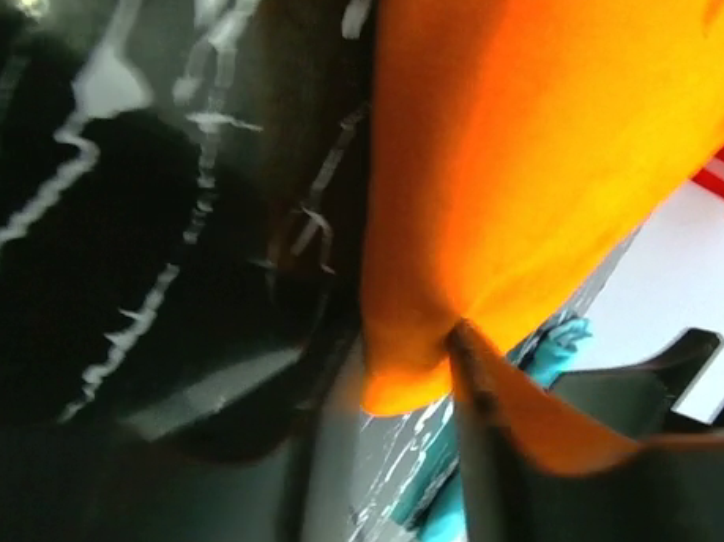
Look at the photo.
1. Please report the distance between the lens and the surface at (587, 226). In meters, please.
0.176 meters
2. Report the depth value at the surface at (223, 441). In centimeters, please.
7.8 centimeters
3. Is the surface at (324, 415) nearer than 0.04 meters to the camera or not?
No
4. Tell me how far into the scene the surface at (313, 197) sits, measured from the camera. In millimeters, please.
108 millimeters
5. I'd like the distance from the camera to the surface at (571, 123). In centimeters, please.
13.1 centimeters
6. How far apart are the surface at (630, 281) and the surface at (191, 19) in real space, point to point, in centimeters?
73.2 centimeters
